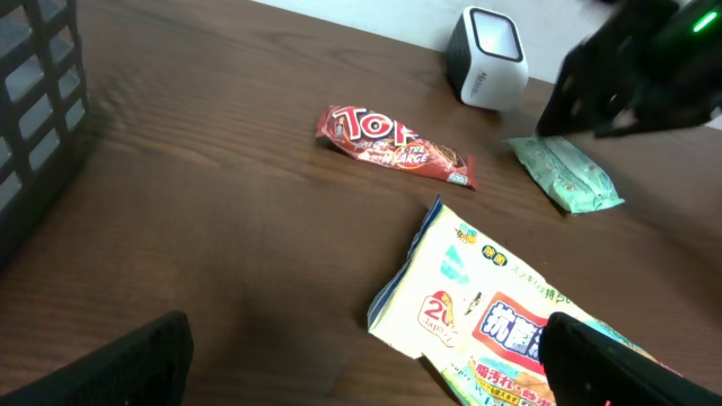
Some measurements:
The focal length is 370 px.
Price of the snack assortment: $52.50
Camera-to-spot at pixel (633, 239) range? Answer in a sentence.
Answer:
The z-distance from the camera to the spot at pixel (633, 239) is 398mm.
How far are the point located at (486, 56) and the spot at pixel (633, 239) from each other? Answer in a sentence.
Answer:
The real-world distance between the point located at (486, 56) and the spot at pixel (633, 239) is approximately 267mm.
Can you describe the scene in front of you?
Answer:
A dark brown wooden table holds a red TOK snack wrapper, a pale green packet, a colourful packet with Japanese writing and a small white and grey device. A black basket-like object with square holes stands at the left, and a blurry dark robotic gripper with a green light reaches in from the upper right. Two black gripper fingers show along the bottom edge.
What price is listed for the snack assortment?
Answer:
$52.50
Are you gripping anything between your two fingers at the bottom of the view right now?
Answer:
No, my fingers are wide open with nothing gripped between them.
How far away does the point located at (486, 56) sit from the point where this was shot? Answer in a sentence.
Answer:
The z-distance from the camera to the point located at (486, 56) is 445mm.
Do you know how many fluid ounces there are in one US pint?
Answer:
There are 16 US fluid ounces in one US pint.
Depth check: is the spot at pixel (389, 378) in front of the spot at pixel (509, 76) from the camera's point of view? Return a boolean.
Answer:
true
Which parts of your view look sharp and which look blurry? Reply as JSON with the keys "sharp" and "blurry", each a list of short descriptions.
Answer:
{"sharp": ["red snack wrapper", "white and grey box-shaped device"], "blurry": ["dark robotic gripper at the upper right"]}
